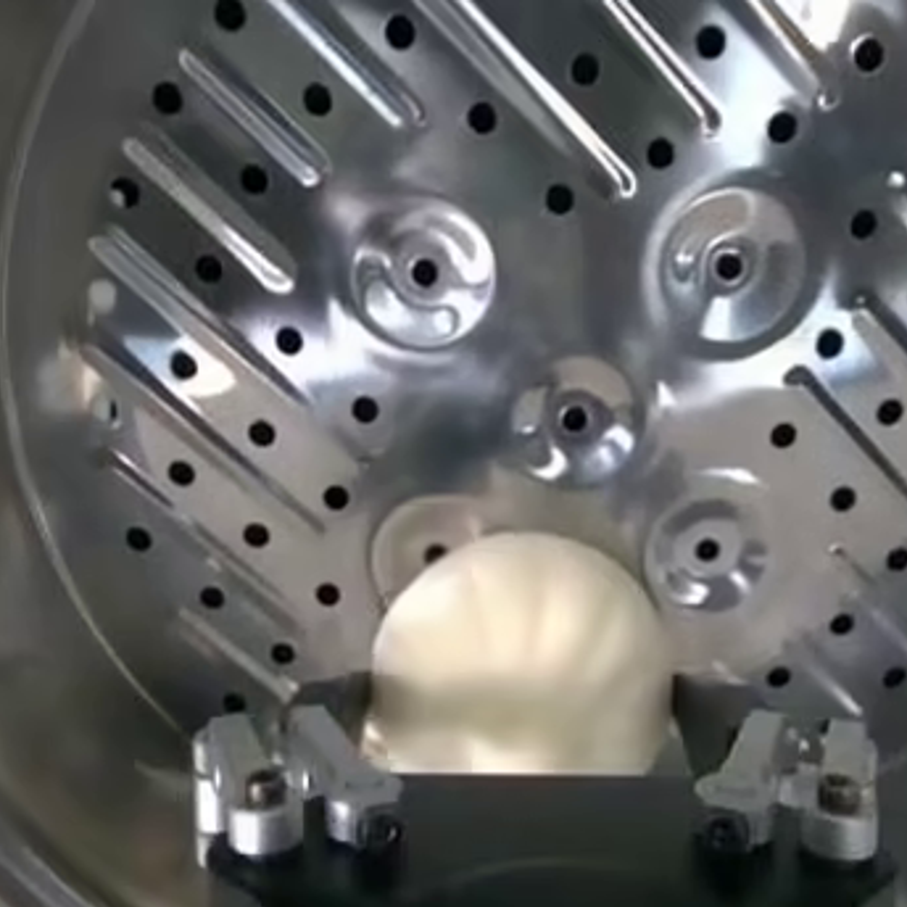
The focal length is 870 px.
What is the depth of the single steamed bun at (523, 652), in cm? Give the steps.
Actual size ≈ 8.1 cm
Endpoints: (373, 652), (671, 652)
Apparent size = 671 − 373 = 298 px
Distance from the camera = focal length × actual size ÷ apparent size = 870 × 8.1 ÷ 298 = 23.6 cm
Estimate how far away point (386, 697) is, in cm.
23.4
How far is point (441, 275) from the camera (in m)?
0.209
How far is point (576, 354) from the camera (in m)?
0.214
